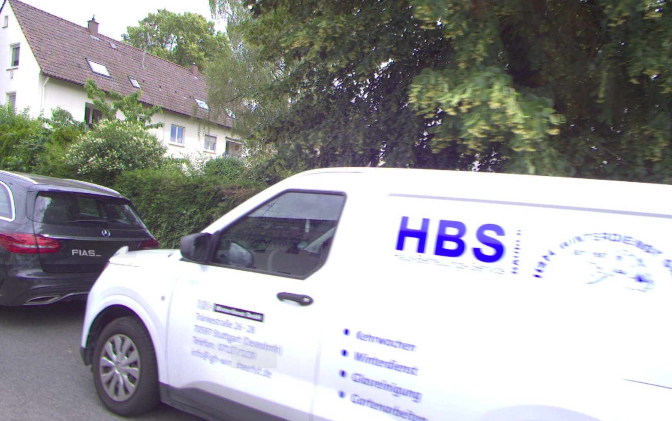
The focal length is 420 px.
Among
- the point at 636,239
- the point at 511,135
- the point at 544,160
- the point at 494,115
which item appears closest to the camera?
the point at 636,239

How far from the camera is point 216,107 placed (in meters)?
23.6

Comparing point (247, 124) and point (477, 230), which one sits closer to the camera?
point (477, 230)

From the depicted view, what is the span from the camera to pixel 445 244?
199 cm

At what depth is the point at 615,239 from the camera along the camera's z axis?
1.67 metres

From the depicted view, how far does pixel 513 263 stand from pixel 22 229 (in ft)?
14.4

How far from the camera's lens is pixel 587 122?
4.08 m

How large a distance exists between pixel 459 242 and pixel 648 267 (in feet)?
2.47

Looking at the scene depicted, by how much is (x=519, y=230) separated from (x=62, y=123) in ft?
48.2

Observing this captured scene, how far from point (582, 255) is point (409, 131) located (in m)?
2.61

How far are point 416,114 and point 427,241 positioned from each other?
2284 mm

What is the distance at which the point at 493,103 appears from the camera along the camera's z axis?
2.53 metres

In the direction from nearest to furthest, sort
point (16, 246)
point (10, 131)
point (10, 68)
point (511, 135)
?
point (511, 135)
point (16, 246)
point (10, 131)
point (10, 68)

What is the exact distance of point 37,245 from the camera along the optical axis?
13.5ft

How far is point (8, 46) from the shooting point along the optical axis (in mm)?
26667

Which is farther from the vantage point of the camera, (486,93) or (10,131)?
(10,131)

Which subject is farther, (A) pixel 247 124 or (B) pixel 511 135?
(A) pixel 247 124

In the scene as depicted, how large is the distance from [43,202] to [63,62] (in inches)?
1064

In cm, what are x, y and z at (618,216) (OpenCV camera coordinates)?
(118, 2, 169)

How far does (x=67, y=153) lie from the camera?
1140cm

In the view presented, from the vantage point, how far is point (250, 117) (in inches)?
1074

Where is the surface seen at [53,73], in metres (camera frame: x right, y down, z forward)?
(-15.85, -7.41, 25.02)

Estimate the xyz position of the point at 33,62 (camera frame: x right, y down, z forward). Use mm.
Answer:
(-16927, -8028, 25040)
